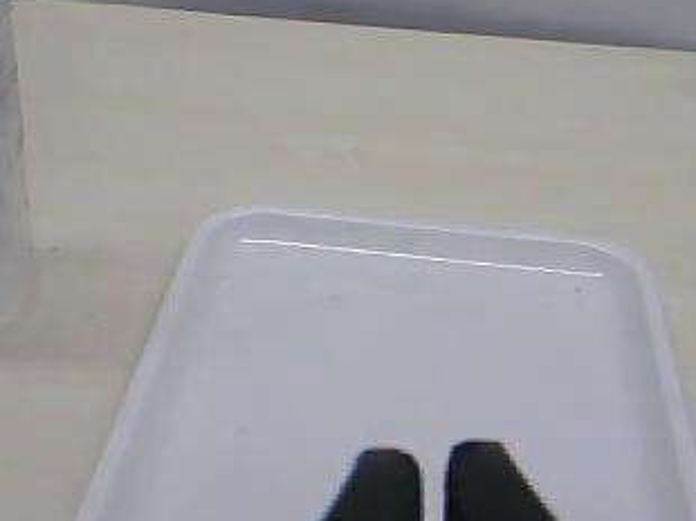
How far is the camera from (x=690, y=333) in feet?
1.509

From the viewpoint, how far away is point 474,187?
0.550 meters

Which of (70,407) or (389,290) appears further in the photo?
(389,290)

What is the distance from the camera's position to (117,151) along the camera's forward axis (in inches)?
21.85

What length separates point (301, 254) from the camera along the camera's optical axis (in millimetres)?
487

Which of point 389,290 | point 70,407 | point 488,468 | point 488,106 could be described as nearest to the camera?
point 488,468

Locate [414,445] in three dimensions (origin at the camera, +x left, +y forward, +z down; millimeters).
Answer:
(-24, 392, 66)

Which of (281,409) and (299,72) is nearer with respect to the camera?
(281,409)

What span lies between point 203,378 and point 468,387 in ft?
0.329

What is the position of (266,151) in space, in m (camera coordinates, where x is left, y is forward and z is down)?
(0.042, 0.565, -0.055)

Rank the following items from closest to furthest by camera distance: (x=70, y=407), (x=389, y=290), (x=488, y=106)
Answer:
(x=70, y=407) → (x=389, y=290) → (x=488, y=106)

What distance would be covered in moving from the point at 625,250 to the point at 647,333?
0.187ft

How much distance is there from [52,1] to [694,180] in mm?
410

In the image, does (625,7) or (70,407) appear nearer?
(70,407)

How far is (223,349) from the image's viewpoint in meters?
0.430

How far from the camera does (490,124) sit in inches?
24.00

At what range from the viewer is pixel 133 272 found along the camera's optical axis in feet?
1.541

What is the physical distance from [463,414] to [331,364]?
0.055 m

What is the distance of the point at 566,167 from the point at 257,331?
215 millimetres

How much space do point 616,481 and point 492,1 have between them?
16.05 inches

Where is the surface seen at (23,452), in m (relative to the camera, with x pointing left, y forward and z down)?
(0.109, 0.380, 0.065)

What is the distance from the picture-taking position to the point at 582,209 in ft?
1.766

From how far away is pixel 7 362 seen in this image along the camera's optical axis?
1.369 ft
